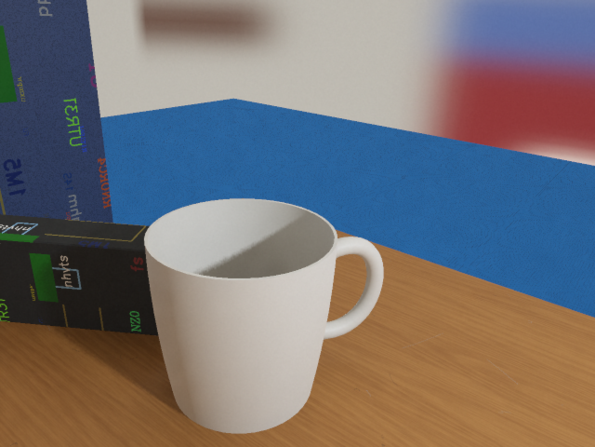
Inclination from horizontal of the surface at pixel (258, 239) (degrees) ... 87 deg
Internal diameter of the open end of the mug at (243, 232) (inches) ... 3.6 inches
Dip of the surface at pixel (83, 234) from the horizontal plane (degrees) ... 0 deg
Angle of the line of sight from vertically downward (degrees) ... 66 deg
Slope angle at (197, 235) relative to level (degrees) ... 88 deg
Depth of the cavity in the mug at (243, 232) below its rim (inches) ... 3.5 inches
